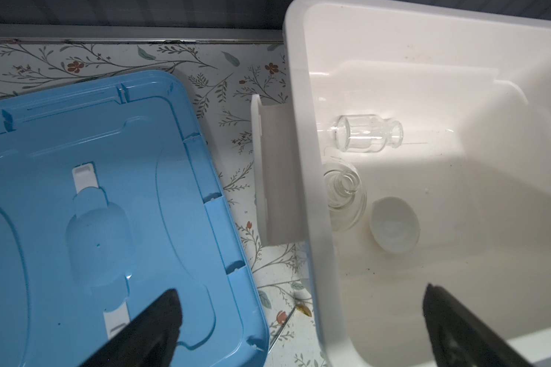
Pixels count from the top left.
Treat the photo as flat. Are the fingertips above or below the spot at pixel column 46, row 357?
above
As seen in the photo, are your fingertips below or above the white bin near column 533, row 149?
below
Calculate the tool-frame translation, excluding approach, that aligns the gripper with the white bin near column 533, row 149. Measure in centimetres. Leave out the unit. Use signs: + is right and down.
(30.9, 4.8)
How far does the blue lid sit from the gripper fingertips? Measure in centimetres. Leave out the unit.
26.6
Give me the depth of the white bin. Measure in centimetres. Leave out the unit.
33.0
